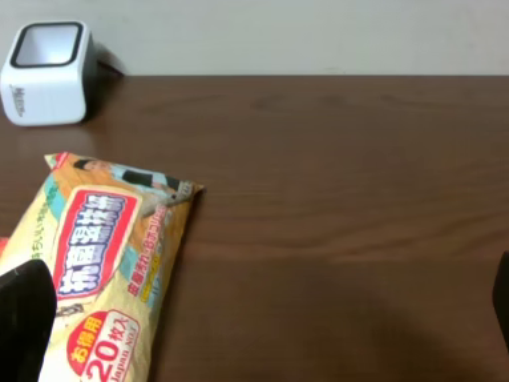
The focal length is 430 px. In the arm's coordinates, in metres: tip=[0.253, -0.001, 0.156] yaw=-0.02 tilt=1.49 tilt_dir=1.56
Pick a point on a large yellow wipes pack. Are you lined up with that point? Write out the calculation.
Large yellow wipes pack: at (101, 226)
Going straight down, the gripper lands: below the picture
Offset right in the picture ≈ -0.108 m
Offset up in the picture ≈ 0.145 m
Picture right, in the arm's axes = (cos(yaw), sin(yaw)) = (cos(-0.02), sin(-0.02)) = (1.000, -0.020)
Picture up, in the arm's axes = (-sin(yaw), cos(yaw)) = (0.020, 1.000)
Move = offset right × picture right + offset up × picture up = -0.108 × (1.000, -0.020) + 0.145 × (0.020, 1.000) = (-0.105, 0.147) m
New position = tip + move = (0.253, -0.001) + (-0.105, 0.147) = (0.148, 0.146) m
Distance to move = √((-0.105)² + 0.147²) = 0.181 m
Lined up (within 0.02 m)? 0.181 ≥ 0.02, so no
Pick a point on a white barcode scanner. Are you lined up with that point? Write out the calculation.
White barcode scanner: at (48, 76)
Going straight down, the gripper lands: below the picture
Offset right in the picture ≈ -0.240 m
Offset up in the picture ≈ 0.368 m
Picture right, in the arm's axes = (cos(yaw), sin(yaw)) = (cos(-0.02), sin(-0.02)) = (1.000, -0.020)
Picture up, in the arm's axes = (-sin(yaw), cos(yaw)) = (0.020, 1.000)
Move = offset right × picture right + offset up × picture up = -0.240 × (1.000, -0.020) + 0.368 × (0.020, 1.000) = (-0.233, 0.373) m
New position = tip + move = (0.253, -0.001) + (-0.233, 0.373) = (0.020, 0.372) m
Distance to move = √((-0.233)² + 0.373²) = 0.440 m
Lined up (within 0.02 m)? 0.440 ≥ 0.02, so no
